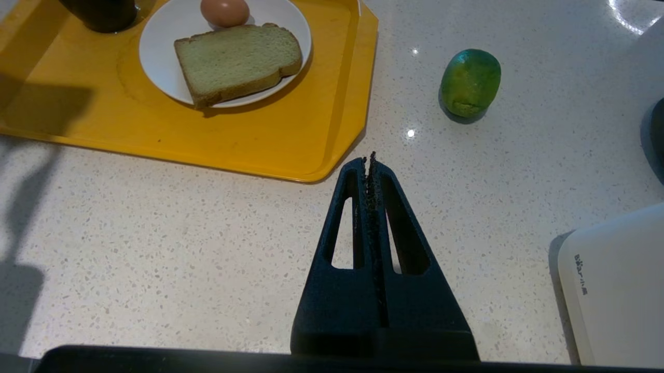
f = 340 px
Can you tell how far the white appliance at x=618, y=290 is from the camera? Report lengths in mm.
Looks like 237 mm.
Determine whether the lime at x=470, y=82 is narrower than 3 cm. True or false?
False
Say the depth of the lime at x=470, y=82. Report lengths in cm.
33.3 cm or so.
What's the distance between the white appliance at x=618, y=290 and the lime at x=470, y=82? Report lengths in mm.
roughly 215 mm
